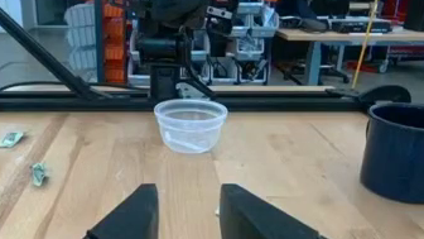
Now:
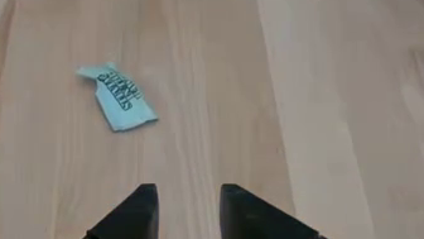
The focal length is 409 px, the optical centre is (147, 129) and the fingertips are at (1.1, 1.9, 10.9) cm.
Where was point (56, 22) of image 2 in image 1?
[81, 222]
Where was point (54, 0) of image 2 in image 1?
[81, 211]
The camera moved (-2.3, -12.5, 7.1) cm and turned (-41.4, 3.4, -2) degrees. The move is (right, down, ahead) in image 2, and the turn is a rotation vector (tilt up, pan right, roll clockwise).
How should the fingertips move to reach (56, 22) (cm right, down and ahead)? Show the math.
In image 1: (81, 222)
Lens distortion: small
With the camera's turn undone = (81, 222) rotated by (41.4, -3.4, 2) degrees = (48, -98)
Parallax in y = -98 − 22 = -120 px
Pixels from centre = -98 − 129 = -227 px
Depth = (focal length × move down − pixels from centre × move ahead) / parallax = (409 × (-12.5) − (-227) × 7.1) / (-120) = (-5112.5 − (-1611.7)) / (-120) = -3500.8 / (-120) = 29.2 cm
Right of the camera = (x − centre x) × depth / focal length = (56 − 147) × 29.2 / 409 = -6.5 cm
Down from the camera = (y − centre y) × depth / focal length = (22 − 129) × 29.2 / 409 = -7.6 cm
From the fingertips = (right, down, depth) − fingertips = (-6.5, -7.6, 29.2) − (1.1, 1.9, 10.9) = (-7.6, -9.5, 18.3) cm
If I closed now, would that point be between the fingertips? no
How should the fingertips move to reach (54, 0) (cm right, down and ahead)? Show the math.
In image 1: (81, 211)
Lens distortion: small
With the camera's turn undone = (81, 211) rotated by (41.4, -3.4, 2) degrees = (47, -112)
Parallax in y = -112 − 0 = -112 px
Pixels from centre = -112 − 129 = -241 px
Depth = (focal length × move down − pixels from centre × move ahead) / parallax = (409 × (-12.5) − (-241) × 7.1) / (-112) = (-5112.5 − (-1711.1)) / (-112) = -3401.4 / (-112) = 30.4 cm
Right of the camera = (x − centre x) × depth / focal length = (54 − 147) × 30.4 / 409 = -6.9 cm
Down from the camera = (y − centre y) × depth / focal length = (0 − 129) × 30.4 / 409 = -9.6 cm
From the fingertips = (right, down, depth) − fingertips = (-6.9, -9.6, 30.4) − (1.1, 1.9, 10.9) = (-8.0, -11.5, 19.5) cm
If I closed now, would that point be between the fingertips? no
